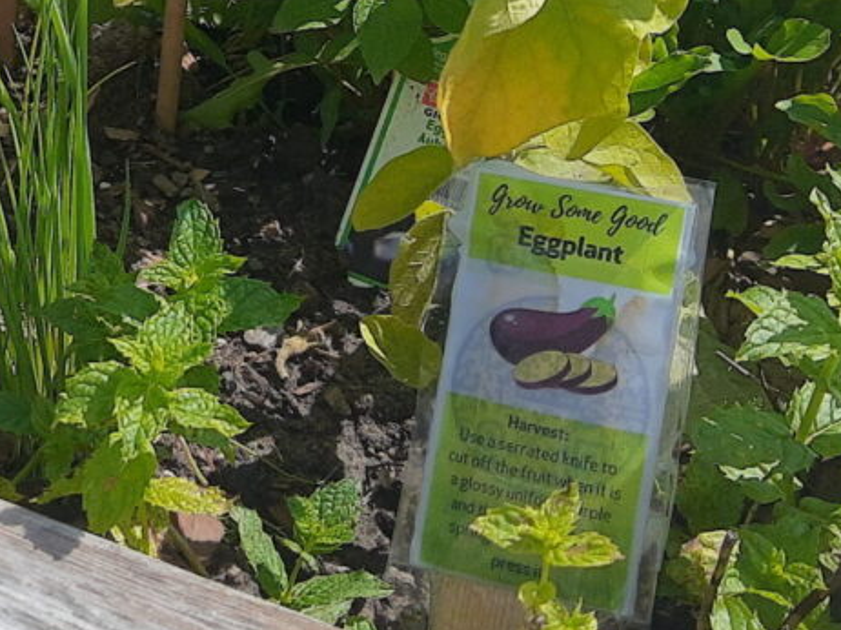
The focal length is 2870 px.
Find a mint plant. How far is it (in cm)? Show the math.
Location: (142, 383)
Edges: (91, 528), (210, 215)
Size in the image = sqrt((210 - 91)^2 + (528 - 215)^2) = 335 px
Physical size ≈ 14.4 cm
Distance = focal length * physical size / size in the image = 2870 * 14.4 / 335 = 123.4 cm
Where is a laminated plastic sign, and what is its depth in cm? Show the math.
Location: (559, 374)
Edges: (528, 579), (588, 184)
Size in the image = sqrt((588 - 528)^2 + (579 - 184)^2) = 400 px
Physical size ≈ 16.4 cm
Distance = focal length * physical size / size in the image = 2870 * 16.4 / 400 = 117.7 cm
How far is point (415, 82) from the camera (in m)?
1.408
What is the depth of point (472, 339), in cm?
118.7
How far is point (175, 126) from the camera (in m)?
1.572
